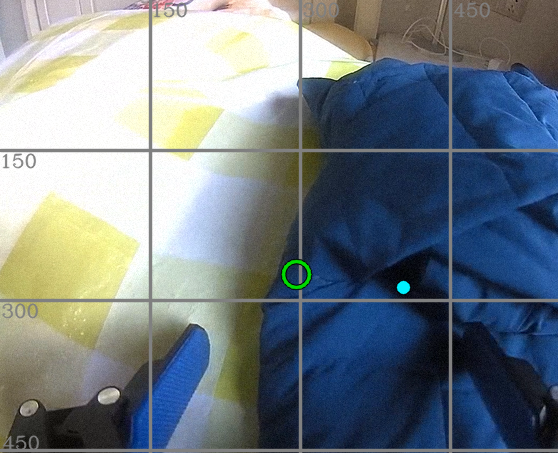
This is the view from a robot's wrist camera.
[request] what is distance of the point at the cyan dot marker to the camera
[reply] 10.6 cm
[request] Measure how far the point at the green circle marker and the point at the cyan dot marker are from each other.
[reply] 3.8 cm
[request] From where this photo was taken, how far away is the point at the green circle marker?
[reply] 11.1 cm
